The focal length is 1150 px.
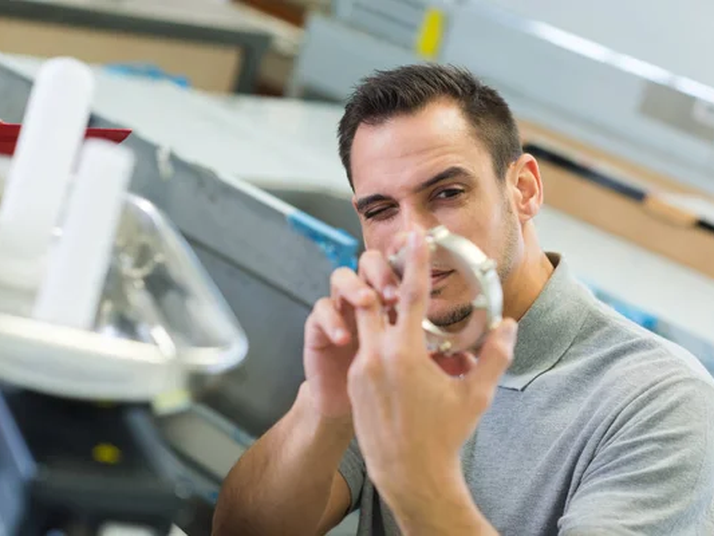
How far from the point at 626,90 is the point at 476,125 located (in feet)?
4.96

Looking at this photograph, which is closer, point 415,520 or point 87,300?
point 87,300

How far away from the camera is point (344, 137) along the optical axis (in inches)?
55.7

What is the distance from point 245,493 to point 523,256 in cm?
42

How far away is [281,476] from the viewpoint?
50.1 inches

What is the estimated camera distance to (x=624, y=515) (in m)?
1.05

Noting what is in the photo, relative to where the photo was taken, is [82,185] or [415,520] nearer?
[82,185]

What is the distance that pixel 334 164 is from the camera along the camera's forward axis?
2.39 metres

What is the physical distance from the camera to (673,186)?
262cm

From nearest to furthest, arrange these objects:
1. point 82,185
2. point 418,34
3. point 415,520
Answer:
point 82,185
point 415,520
point 418,34

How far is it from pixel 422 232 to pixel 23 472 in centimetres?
34

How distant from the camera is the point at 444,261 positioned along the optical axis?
1064 millimetres

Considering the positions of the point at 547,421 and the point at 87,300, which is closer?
the point at 87,300

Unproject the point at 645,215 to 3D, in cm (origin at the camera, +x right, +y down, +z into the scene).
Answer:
(62, -11, 247)

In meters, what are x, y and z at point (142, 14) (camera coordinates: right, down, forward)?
(-0.64, -0.75, 3.42)

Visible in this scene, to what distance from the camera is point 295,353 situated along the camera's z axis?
68.8 inches

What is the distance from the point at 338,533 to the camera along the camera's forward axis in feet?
5.81

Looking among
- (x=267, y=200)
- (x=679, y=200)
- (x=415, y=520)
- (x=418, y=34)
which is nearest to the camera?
(x=415, y=520)

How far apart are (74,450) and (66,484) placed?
39mm

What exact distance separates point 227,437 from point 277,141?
86cm

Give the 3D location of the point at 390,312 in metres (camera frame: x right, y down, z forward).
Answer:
(0.03, 0.04, 1.00)

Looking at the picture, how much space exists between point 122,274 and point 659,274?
61.8 inches

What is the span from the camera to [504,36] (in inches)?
119
